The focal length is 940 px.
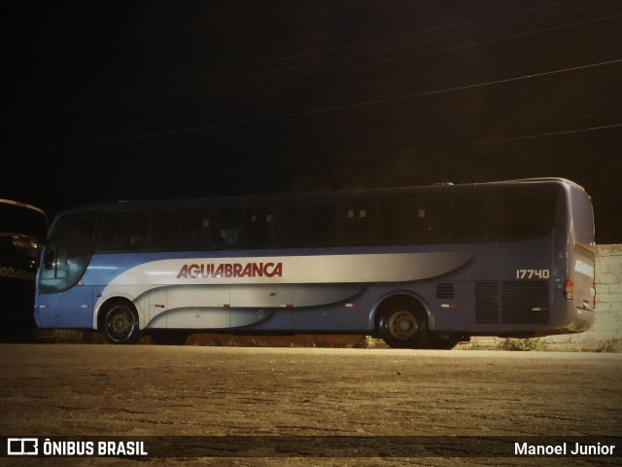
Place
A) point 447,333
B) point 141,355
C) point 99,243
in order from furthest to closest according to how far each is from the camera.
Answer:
point 99,243 → point 447,333 → point 141,355

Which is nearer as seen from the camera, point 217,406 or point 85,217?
point 217,406

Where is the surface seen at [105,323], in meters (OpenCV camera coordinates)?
(-4.99, 2.18, 22.84)

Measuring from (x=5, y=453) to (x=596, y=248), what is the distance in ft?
57.1

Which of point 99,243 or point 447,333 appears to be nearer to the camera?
point 447,333

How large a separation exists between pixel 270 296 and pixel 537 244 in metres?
6.02

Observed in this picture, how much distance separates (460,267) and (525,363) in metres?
5.07

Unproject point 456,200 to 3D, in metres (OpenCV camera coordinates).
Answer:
(3.01, -0.67, 19.48)

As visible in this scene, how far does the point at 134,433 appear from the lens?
668cm

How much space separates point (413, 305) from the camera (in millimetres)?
19766

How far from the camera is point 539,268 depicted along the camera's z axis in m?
18.4

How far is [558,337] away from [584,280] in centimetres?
255

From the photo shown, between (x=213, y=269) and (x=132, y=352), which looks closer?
(x=132, y=352)

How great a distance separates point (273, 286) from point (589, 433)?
1440 centimetres

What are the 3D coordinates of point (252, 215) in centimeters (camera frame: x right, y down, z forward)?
(-134, -41, 2152)

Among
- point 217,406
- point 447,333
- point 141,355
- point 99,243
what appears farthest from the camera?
point 99,243

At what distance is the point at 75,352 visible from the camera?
16812 mm

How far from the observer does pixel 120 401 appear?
28.3 feet

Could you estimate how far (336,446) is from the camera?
6.22m

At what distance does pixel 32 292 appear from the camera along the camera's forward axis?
1029 inches

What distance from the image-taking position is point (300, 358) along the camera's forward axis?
15.3 m

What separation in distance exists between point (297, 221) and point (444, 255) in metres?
3.51

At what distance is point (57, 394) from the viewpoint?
916 centimetres
